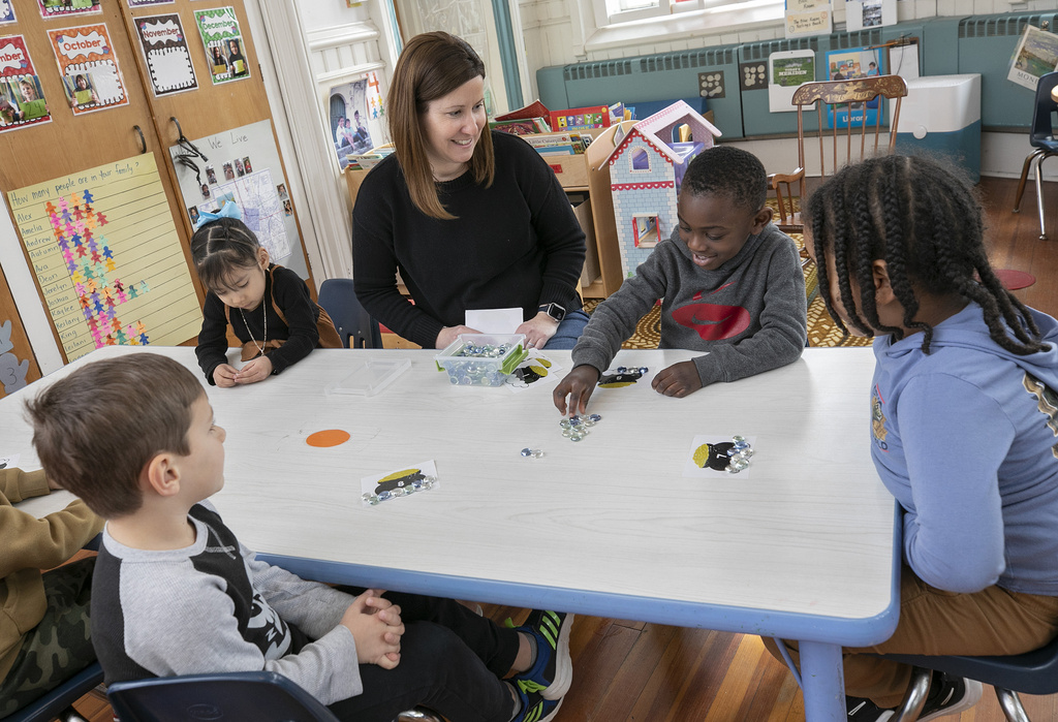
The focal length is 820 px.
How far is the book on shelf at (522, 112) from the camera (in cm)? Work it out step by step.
Edges: (495, 118), (549, 117)
True span ~ 25.9 cm
Span in pixels = sqrt((549 - 495)**2 + (118 - 117)**2) = 54 px
Depth = focal length * true span / span in pixels = 820 * 25.9 / 54 = 393.3 cm
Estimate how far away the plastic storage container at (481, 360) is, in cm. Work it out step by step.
Edges: (435, 357), (525, 358)
True span ~ 18.1 cm
Span in pixels = sqrt((525 - 435)**2 + (358 - 357)**2) = 90 px
Depth = focal length * true span / span in pixels = 820 * 18.1 / 90 = 164.9 cm
